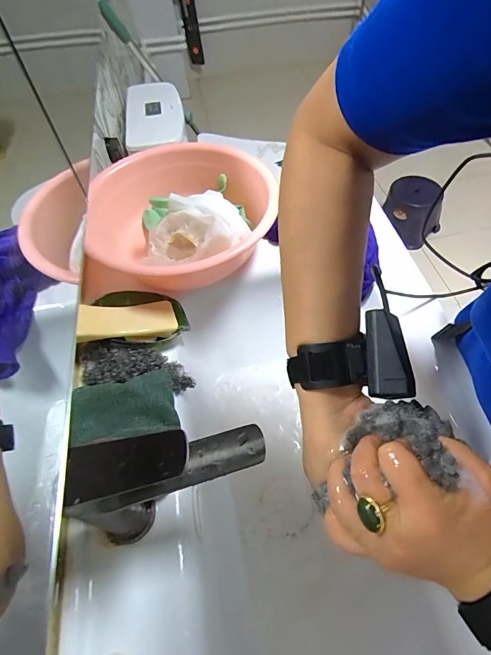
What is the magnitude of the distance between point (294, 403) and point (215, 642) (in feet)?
0.972

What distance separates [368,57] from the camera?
0.251m

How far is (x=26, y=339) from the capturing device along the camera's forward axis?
59.2 cm

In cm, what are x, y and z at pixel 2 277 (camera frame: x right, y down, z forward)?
(-34.1, -7.2, 57.3)

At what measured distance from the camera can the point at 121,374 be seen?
1.589 feet

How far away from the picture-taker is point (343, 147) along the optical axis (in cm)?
28.3

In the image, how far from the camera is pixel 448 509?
223mm

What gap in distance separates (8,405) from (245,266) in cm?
39.7

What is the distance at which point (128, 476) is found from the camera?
27.4cm

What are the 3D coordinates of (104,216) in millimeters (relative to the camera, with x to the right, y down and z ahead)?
(-231, -186, 659)

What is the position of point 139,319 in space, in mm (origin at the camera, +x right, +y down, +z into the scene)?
(-136, -11, 514)

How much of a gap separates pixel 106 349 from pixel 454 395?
43.1 cm

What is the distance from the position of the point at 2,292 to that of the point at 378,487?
0.551 m

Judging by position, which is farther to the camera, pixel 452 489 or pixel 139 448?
pixel 139 448

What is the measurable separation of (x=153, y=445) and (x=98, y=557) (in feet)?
0.604

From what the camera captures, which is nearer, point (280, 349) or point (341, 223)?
point (341, 223)

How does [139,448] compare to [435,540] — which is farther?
[139,448]

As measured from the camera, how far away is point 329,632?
0.438 m

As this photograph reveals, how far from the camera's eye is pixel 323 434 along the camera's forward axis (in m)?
0.299

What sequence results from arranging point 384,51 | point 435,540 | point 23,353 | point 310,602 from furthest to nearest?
point 23,353 → point 310,602 → point 384,51 → point 435,540

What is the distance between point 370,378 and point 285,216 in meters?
0.147

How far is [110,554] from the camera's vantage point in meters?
0.388

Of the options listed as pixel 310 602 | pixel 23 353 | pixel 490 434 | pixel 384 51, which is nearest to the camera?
pixel 384 51
